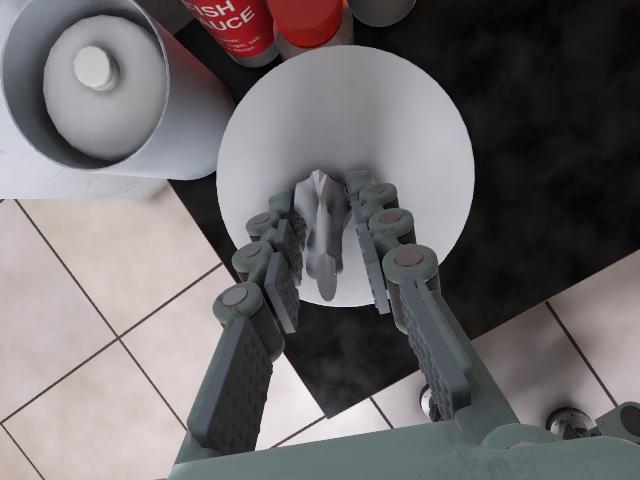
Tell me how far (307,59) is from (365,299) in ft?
0.406

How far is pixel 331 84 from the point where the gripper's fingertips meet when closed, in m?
0.069

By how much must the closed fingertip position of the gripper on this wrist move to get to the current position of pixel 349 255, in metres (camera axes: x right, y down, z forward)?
(0.013, 0.017, 0.025)

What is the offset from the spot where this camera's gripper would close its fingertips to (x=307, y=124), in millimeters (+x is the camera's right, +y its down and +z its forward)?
(-9, -49, 19)

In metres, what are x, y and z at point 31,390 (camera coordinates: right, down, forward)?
(-0.756, 0.394, 0.882)

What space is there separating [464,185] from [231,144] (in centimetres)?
11.9

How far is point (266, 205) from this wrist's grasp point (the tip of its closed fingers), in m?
0.041

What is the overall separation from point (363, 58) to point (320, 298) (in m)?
0.121

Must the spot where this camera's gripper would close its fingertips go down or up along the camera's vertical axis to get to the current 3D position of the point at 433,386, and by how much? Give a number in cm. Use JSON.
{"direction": "down", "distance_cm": 4.1}

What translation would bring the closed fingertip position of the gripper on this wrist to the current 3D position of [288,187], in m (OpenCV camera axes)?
(-0.019, -0.018, 0.024)

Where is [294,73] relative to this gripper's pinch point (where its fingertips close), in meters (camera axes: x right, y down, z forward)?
(-0.015, -0.074, 0.017)

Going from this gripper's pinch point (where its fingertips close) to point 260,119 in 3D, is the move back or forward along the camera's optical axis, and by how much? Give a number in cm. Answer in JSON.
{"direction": "forward", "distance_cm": 2.1}

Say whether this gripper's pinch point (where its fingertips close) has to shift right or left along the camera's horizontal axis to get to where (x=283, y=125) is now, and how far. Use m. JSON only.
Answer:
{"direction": "left", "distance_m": 0.021}

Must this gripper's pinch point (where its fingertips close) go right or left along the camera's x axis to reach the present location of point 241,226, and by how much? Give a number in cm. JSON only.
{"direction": "left", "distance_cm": 4.4}

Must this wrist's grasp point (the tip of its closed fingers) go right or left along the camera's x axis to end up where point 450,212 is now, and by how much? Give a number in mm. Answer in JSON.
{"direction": "right", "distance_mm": 62}

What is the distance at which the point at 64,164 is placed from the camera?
237 millimetres

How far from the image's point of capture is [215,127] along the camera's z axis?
0.303 m

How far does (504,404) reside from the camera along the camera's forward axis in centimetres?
6.1

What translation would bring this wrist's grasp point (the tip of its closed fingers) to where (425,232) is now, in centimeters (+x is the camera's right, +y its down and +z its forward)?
(5.1, 0.5, 1.9)

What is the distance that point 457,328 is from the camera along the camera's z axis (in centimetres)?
7.7
